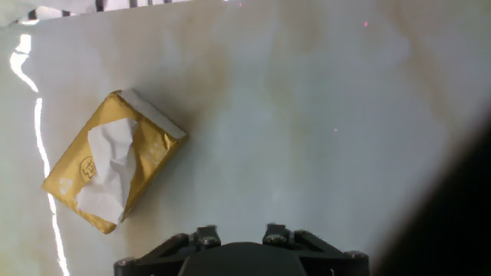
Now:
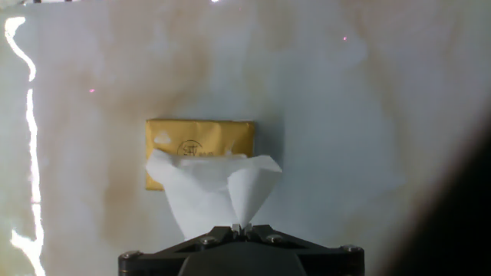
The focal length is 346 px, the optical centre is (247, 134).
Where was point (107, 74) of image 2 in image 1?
hidden
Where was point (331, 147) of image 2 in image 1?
[380, 138]
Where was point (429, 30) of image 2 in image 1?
out of view
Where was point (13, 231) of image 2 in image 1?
out of view
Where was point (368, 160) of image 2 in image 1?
[427, 143]
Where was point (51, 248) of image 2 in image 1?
out of view
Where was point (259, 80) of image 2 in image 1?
[280, 82]
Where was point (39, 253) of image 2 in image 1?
out of view
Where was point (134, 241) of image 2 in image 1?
out of view
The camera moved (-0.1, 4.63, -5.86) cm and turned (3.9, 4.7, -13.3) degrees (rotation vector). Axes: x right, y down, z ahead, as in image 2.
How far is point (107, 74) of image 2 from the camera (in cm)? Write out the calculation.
In image 1: hidden, so can't triangulate
Depth by eye ≈ 46.1 cm
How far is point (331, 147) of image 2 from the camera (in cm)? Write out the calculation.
In image 1: (380, 138)
Lens distortion: small
With the camera's turn undone = (380, 138) rotated by (-3.9, -4.7, 13.3) degrees = (342, 188)
Shift in y = 188 − 147 = 41 px
Pixels from centre = 188 − 134 = 54 px
Depth = (focal length × move down − pixels from centre × move ahead) ÷ shift = (346 × 4.63 − 54 × (-5.86)) ÷ 41 = (1601.98 − (-316.44)) ÷ 41 = 1918.42 ÷ 41 = 46.8 cm
